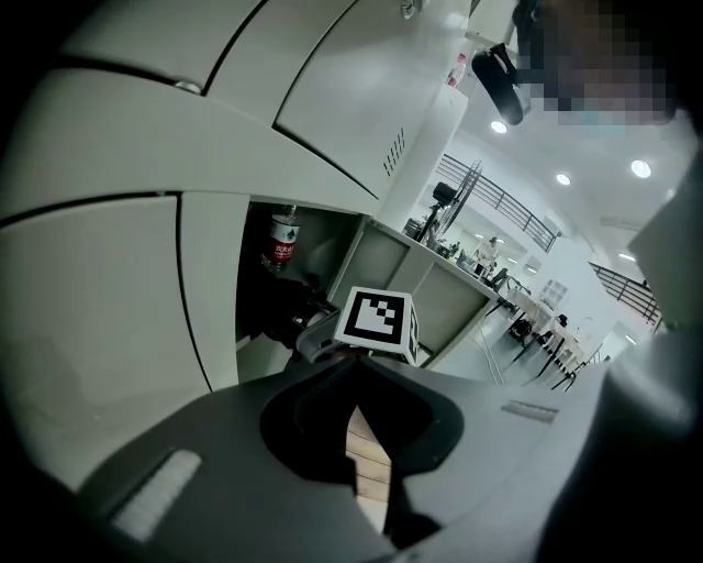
1. What's the distance from my viewpoint to the point at (446, 299)?
a. 483 mm
b. 238 mm
c. 117 mm
b
2. What's the distance from my viewpoint to the point at (219, 268)?
a. 64 mm
b. 138 mm
a
3. What's the distance from my viewpoint to the point at (461, 141)?
a. 15170 mm
b. 7439 mm
c. 3648 mm
d. 30936 mm
c
4. What's the distance from my viewpoint to the point at (320, 219)?
a. 622 mm
b. 1113 mm
c. 194 mm
d. 347 mm
d
5. What's the distance from my viewpoint to the point at (258, 197)?
a. 67 mm
b. 33 mm
c. 137 mm
a
